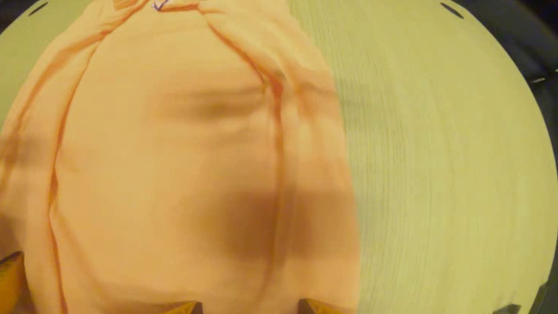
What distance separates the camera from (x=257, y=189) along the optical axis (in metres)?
0.117

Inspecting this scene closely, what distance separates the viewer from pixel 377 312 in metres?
0.108

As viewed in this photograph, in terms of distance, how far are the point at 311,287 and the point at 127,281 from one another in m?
0.098

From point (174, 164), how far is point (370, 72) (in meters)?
0.139

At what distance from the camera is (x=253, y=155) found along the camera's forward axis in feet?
0.397

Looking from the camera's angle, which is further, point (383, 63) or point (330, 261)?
point (383, 63)

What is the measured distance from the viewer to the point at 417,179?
0.435 feet

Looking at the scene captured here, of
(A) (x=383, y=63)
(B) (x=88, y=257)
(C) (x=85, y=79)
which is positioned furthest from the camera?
(A) (x=383, y=63)

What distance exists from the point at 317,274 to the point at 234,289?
4.3cm

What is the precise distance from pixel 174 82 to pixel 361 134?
0.363 feet

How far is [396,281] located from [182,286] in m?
0.121

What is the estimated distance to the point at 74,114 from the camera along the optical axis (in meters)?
0.112

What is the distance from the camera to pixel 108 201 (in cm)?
10.3

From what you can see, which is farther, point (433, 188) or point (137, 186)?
point (433, 188)

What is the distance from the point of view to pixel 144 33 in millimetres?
136

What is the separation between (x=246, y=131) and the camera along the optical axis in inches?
4.88

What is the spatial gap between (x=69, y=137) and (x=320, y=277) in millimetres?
171

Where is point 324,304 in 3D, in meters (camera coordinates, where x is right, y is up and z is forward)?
(0.027, -0.085, 0.105)

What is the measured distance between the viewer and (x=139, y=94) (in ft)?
0.399

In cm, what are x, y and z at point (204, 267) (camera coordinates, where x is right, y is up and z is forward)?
(-3.6, -6.0, 10.3)

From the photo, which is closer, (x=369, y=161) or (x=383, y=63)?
(x=369, y=161)

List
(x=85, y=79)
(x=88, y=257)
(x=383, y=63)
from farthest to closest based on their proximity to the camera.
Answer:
(x=383, y=63) → (x=85, y=79) → (x=88, y=257)

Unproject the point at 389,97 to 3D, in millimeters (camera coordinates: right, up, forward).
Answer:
(73, 48, 147)
